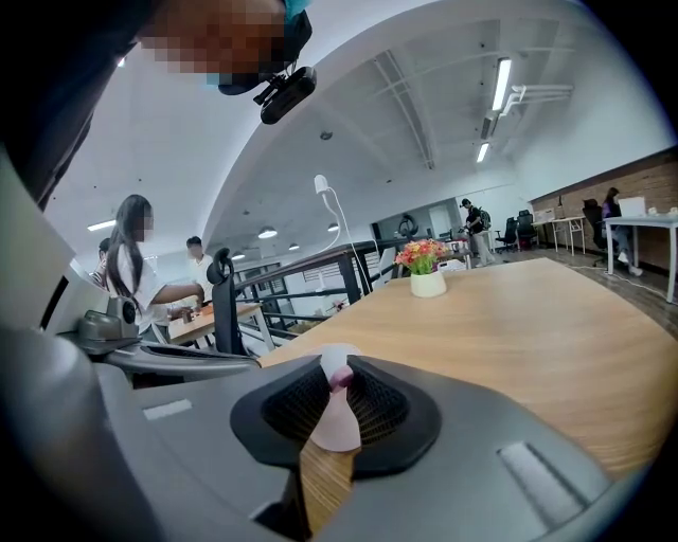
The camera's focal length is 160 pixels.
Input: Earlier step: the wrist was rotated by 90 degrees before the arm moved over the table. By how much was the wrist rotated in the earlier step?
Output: The wrist was rotated by 90 degrees.
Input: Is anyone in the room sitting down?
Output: Yes, on the right.
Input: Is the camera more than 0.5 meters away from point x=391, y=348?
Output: no
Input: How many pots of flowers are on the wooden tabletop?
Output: One.
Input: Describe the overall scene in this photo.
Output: A fisheye view shows an open indoor office with a light wooden tabletop close to the camera and a gripper at the bottom. Several people are standing or sitting around the room near desks and chairs. The ceiling is white with bright strip lights, and a brick wall runs along the right side.
